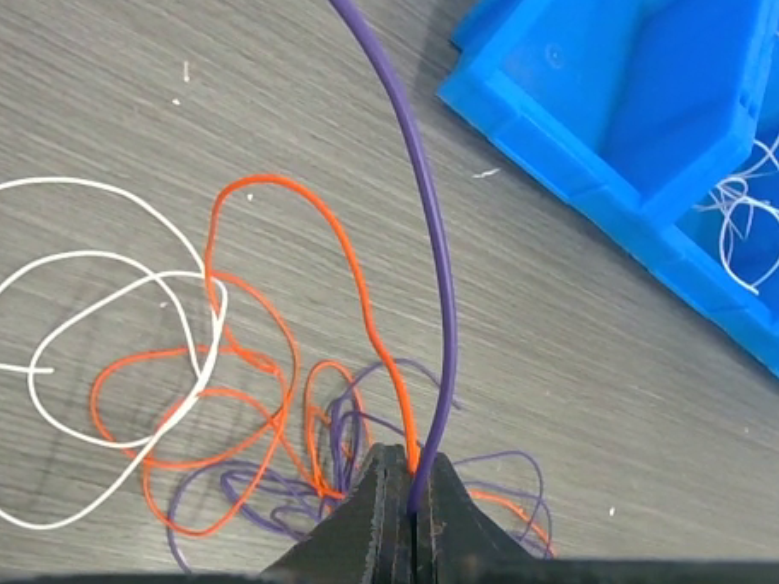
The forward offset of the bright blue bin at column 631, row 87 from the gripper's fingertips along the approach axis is 400 millimeters.
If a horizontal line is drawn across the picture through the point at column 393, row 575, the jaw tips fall above it.
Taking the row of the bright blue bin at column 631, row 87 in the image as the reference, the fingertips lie below it.
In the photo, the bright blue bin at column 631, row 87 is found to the right of the gripper.
